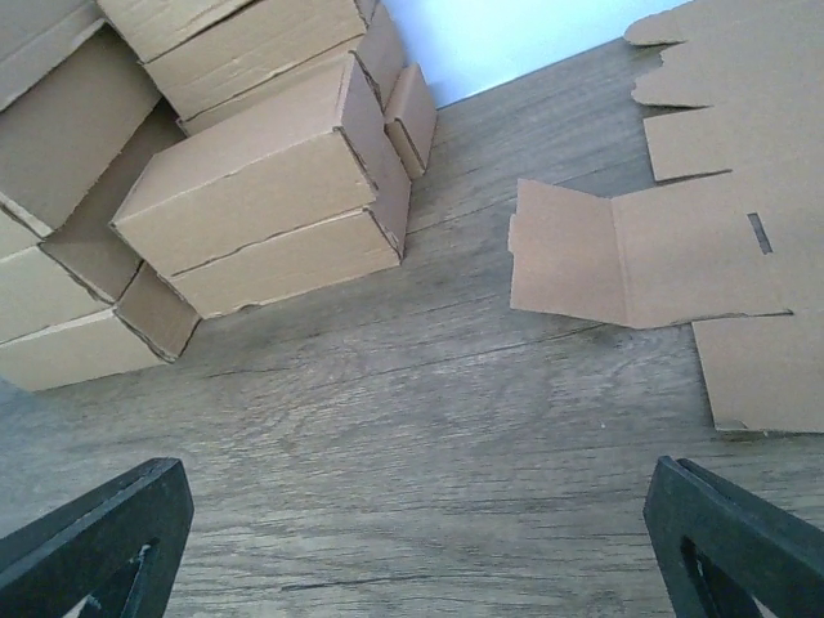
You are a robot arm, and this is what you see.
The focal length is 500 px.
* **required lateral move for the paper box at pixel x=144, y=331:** Left.
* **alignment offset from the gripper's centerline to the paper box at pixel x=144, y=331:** Left by 7.8 in, down by 3.9 in.
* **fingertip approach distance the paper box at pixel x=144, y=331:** 9.8 in.
